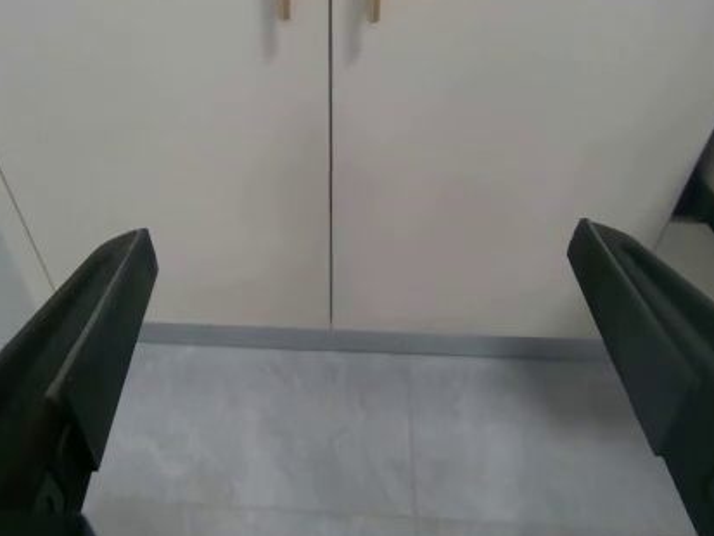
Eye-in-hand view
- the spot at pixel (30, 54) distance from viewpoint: 55.1 centimeters
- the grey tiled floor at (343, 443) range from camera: 81.2 centimeters
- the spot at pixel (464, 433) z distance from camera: 83.0 centimeters
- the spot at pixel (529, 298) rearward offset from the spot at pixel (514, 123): 17.2 centimeters
